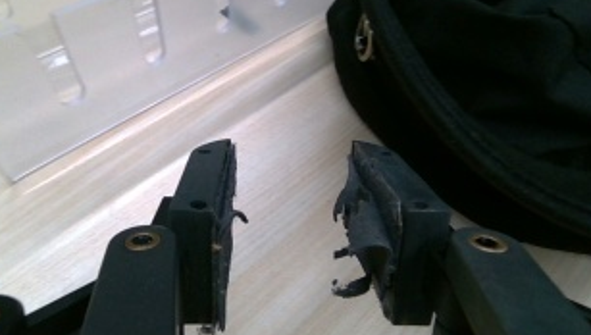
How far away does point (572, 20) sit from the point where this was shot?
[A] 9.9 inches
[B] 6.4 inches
B
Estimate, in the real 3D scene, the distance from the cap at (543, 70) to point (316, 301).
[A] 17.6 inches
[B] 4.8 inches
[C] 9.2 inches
B
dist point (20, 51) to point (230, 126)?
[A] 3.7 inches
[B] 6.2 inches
A
